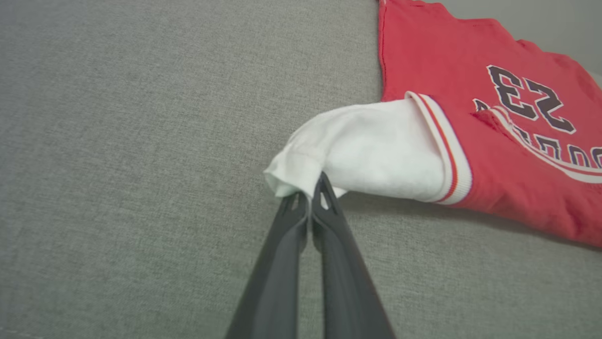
Point (50, 242) is how far from the camera? I need it in mm. A rough figure will do.
=> 112
depth from camera for point (479, 154)
I need it in mm. A rough figure will do.
=> 143
Going by depth from the camera, is point (42, 186) the nearer one relative to point (488, 143)?
=> yes
Tell me how far into the scene point (119, 105) sits, measured from the camera. I need it in mm. A rough figure will do.
=> 150
Where along the depth axis is point (270, 270), counting from the camera? I need it in mm. A rough figure will do.
=> 62
Camera-to-point (169, 301) range? I need it in mm. A rough figure will do.
=> 113
